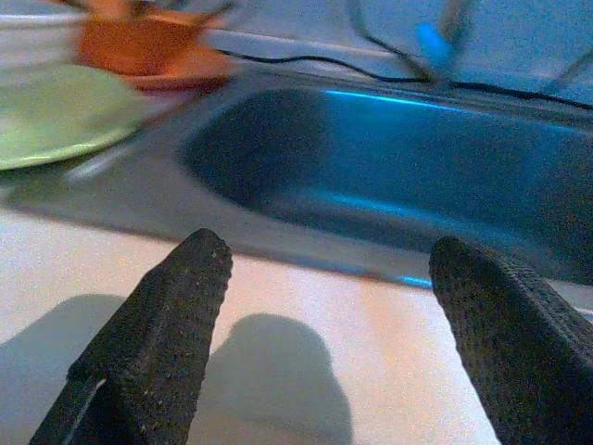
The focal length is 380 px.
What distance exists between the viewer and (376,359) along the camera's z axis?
0.118 m

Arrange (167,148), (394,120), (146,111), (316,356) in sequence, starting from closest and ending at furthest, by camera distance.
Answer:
1. (316,356)
2. (167,148)
3. (146,111)
4. (394,120)

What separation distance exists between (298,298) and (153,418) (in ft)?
0.259

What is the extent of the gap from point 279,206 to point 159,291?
16.71 inches

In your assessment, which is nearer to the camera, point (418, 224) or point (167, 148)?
point (167, 148)

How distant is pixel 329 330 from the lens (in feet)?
0.413

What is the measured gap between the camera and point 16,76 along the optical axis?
0.193 meters

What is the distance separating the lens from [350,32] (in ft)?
1.658

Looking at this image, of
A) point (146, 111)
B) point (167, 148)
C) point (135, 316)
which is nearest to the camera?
point (135, 316)

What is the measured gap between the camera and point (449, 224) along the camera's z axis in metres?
0.505

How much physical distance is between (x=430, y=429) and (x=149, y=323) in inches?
3.18

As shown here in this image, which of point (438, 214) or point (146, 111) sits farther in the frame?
point (438, 214)

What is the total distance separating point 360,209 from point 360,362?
0.410 metres

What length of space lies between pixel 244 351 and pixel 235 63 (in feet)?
1.548

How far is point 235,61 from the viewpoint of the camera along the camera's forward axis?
516mm

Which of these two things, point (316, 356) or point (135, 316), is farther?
point (316, 356)

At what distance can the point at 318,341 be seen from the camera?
4.80 inches

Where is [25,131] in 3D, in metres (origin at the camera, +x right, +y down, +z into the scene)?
(-0.158, -0.053, 0.215)

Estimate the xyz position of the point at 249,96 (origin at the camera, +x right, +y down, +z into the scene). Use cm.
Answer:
(-5.4, -13.6, 40.5)

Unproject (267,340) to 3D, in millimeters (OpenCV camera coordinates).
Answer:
(-10, 38, 120)

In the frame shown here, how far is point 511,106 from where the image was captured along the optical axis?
1.534ft

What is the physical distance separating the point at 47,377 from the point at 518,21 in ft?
1.941

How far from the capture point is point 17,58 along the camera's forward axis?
0.185 meters
